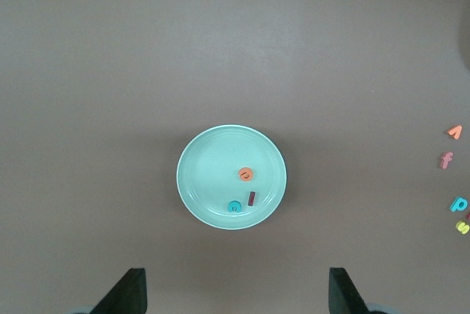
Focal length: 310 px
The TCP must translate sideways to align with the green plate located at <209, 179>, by 8.2 cm left.
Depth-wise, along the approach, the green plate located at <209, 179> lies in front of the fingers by 41.5 cm.
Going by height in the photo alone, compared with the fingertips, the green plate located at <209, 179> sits higher.
